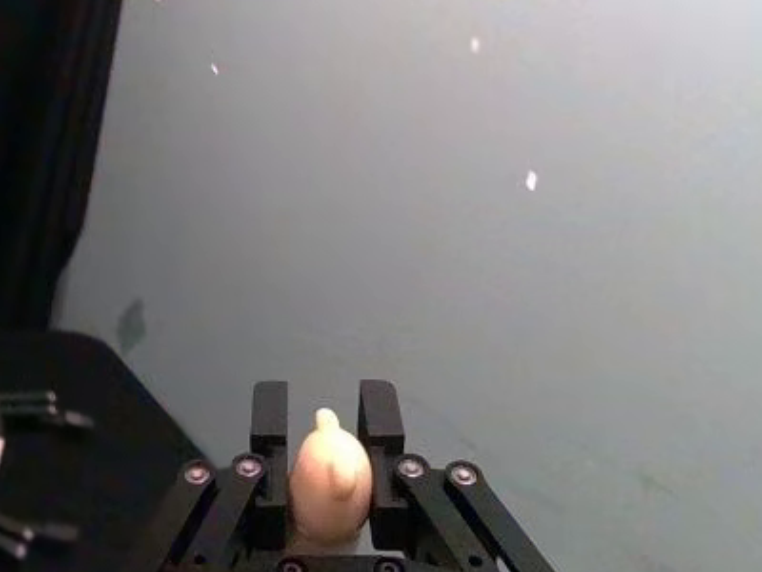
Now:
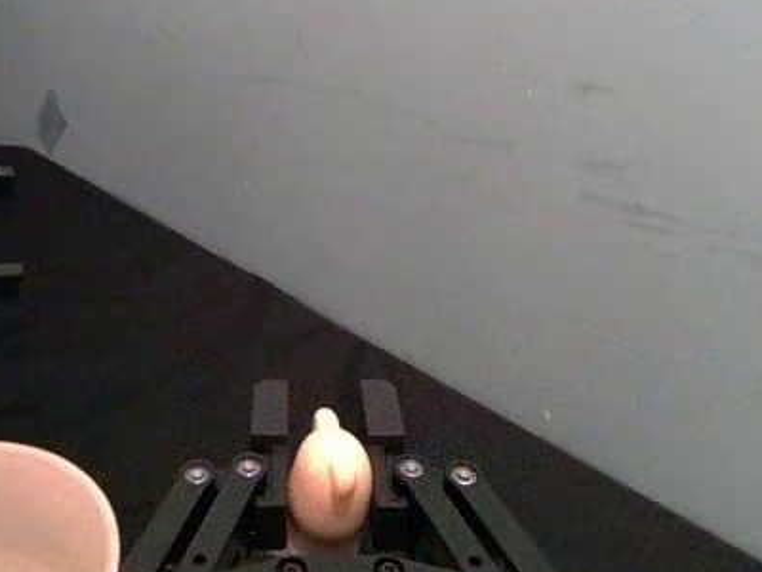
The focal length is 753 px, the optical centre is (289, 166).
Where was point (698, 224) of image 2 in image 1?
out of view
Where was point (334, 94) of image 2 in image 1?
[401, 398]
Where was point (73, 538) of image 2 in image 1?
out of view
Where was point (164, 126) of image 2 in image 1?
[235, 369]
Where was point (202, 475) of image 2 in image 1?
on the gripper
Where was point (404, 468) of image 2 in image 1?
on the gripper
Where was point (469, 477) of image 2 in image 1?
on the gripper
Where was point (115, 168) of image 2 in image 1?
[179, 392]
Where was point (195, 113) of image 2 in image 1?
[267, 368]
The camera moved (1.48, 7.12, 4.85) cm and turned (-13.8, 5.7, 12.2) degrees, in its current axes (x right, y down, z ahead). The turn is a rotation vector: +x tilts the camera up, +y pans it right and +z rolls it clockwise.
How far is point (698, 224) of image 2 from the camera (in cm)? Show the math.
Match in image 1: out of view, so can't triangulate
Depth ≈ 38.2 cm
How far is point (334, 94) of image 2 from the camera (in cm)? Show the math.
Match in image 1: (401, 398)
Lens distortion: small
Without the rotation = (401, 398) rotated by (13.8, -5.7, -12.2) degrees = (348, 190)
Disparity in y = 190 - 94 = 96 px
Pixels from centre = 190 - 166 = 24 px
Depth = (focal length · move down - pixels from centre · move ahead) / disparity = (753 · 7.12 - 24 · 4.85) / 96 = (5361.36 - 116.4) / 96 = 5244.96 / 96 = 54.6 cm
